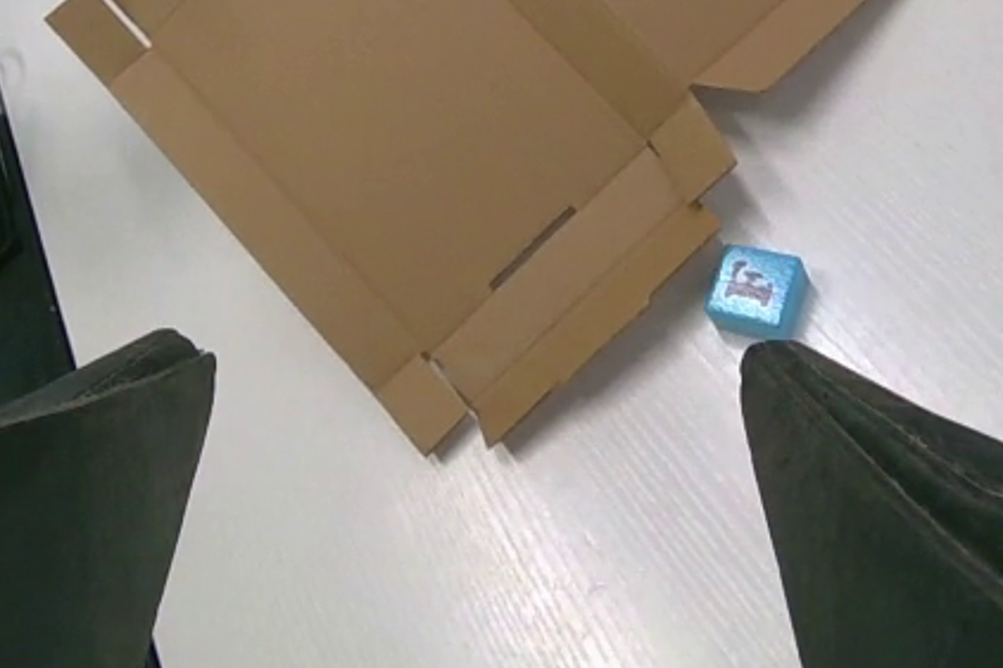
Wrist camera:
Q: Holding the camera still, in which sideways direction must the tiny blue cube at [757, 298] be moved to be centred in the image?
[A] left
[B] right
A: A
Q: If the fingers spread to 0.017 m, is the tiny blue cube at [757, 298] too wide for them?
[A] No
[B] Yes
A: B
